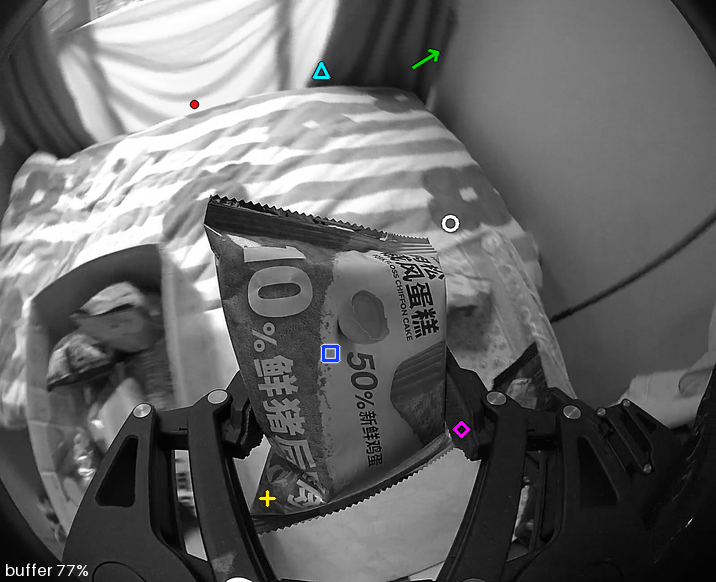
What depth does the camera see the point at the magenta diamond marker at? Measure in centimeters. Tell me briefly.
Roughly 7.1 cm.
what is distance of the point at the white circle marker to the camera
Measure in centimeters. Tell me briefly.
It's 64.8 cm away.
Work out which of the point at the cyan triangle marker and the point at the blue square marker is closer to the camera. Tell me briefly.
That's the point at the blue square marker.
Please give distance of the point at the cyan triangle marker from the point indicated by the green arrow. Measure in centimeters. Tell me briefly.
The distance is about 50.9 cm.
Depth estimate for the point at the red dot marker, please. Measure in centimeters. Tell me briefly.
93.8 cm from the camera.
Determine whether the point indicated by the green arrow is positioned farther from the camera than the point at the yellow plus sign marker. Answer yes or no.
Yes
